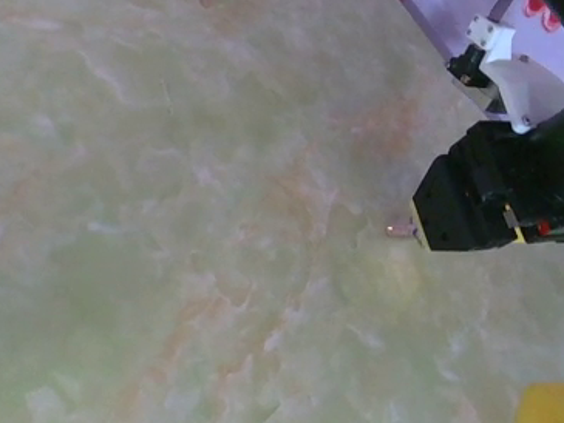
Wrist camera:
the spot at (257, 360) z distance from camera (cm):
31
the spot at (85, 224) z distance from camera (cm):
29
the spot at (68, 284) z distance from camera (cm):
27
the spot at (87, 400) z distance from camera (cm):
25
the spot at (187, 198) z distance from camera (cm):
34
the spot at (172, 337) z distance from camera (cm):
29
